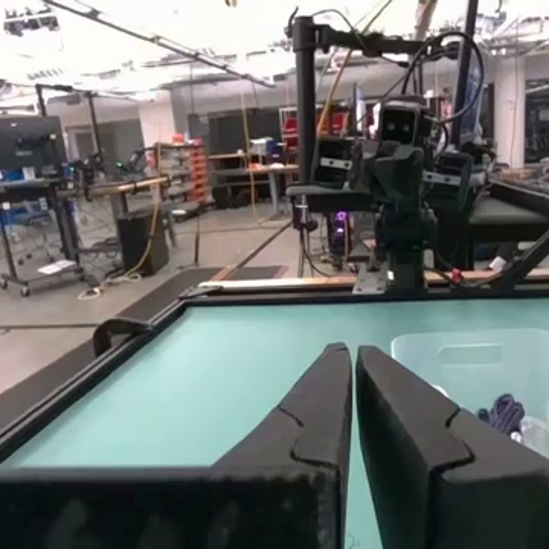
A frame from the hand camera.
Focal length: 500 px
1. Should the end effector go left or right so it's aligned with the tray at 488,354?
Right.
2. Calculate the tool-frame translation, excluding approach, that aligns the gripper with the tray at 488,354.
Right 15.3 centimeters, down 16.4 centimeters.
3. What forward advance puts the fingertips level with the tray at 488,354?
30.3 centimeters.
